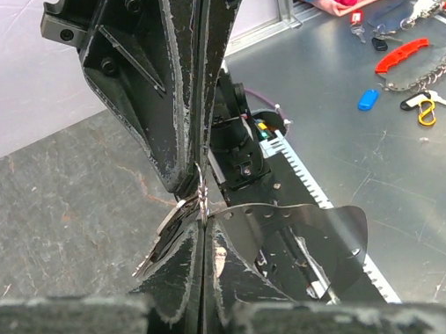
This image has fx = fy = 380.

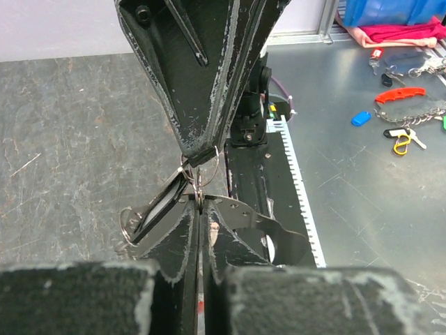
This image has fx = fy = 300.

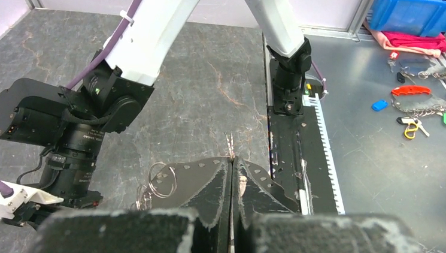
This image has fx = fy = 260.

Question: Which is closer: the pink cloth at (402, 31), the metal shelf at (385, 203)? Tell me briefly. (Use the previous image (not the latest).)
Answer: the metal shelf

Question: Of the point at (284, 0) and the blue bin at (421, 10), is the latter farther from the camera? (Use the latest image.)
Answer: Yes.

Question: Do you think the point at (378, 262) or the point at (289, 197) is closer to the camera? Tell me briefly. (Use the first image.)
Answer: Going with the point at (378, 262).

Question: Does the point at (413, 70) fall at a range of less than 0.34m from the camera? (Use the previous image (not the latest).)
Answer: No.

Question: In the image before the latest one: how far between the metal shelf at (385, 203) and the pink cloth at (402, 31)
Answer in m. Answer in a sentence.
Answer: My estimate is 0.526m.

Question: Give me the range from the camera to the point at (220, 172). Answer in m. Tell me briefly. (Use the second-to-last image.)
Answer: Depth: 0.554m.

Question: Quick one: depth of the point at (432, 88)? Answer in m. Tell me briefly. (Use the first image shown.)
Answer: Close to 0.625m.

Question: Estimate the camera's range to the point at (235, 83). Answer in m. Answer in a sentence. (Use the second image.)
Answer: The point at (235, 83) sits about 0.120m away.

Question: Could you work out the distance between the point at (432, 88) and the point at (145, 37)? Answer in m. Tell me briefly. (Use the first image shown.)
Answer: 0.597m

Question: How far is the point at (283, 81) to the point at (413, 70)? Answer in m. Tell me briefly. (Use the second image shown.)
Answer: About 0.303m, straight-line.

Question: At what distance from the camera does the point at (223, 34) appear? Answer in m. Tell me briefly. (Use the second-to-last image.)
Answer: Depth: 0.118m.

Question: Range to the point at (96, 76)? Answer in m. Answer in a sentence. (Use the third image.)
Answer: I'd estimate 0.331m.

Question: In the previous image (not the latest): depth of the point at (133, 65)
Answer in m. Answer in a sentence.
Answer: That's 0.762m.

